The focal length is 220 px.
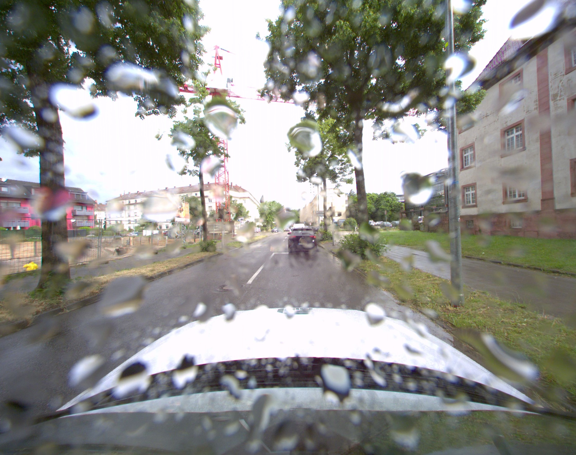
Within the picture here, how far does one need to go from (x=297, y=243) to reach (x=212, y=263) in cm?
560

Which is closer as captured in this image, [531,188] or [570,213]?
[570,213]

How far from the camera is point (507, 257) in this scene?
689cm

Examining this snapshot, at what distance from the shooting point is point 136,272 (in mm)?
7440

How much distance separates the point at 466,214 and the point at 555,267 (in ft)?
53.3

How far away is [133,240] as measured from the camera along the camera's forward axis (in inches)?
2241

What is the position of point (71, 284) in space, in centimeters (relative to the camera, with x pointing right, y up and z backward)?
(-531, -139, -520)

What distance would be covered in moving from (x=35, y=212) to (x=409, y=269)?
71.9 m

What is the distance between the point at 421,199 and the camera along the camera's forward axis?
7918 cm

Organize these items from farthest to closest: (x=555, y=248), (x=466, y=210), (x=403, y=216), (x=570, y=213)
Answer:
1. (x=403, y=216)
2. (x=466, y=210)
3. (x=570, y=213)
4. (x=555, y=248)

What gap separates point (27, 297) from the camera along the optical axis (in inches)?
178

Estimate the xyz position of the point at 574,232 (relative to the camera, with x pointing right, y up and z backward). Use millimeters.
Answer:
(15317, -338, -11701)

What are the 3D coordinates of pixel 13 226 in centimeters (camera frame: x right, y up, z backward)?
(-5536, -3, -4291)

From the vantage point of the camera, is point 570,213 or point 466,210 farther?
point 466,210

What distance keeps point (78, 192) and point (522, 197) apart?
263 ft

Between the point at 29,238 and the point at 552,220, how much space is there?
65421 mm

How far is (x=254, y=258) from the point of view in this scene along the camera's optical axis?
11.1m

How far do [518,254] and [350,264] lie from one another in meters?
5.54

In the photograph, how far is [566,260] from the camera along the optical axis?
5.88m

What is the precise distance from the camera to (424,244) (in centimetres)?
1184

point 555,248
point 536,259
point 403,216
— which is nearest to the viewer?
point 536,259

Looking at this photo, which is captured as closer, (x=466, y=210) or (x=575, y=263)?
(x=575, y=263)

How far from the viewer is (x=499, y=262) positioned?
6.66 metres
